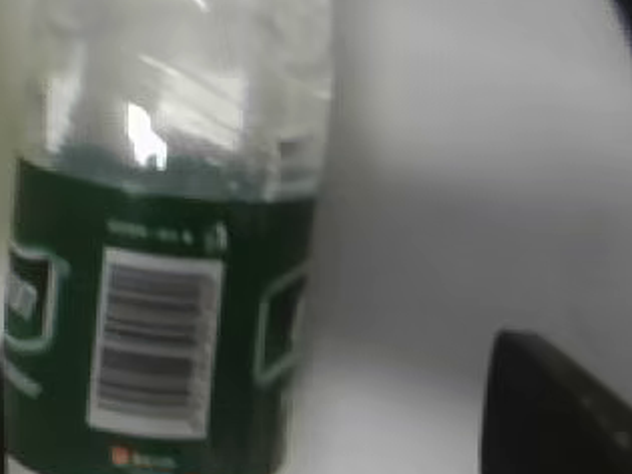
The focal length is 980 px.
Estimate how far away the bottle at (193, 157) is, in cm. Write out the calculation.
Physical size ≈ 5.7 cm
Opposite edges: (25, 140), (320, 171)
Apparent size = √((320 - 25)² + (171 - 140)²) = 297 px
Depth = focal length · physical size / apparent size = 980 · 5.7 / 297 = 18.8 cm
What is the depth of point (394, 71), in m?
0.214
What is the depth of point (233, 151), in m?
0.180
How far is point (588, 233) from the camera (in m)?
0.208
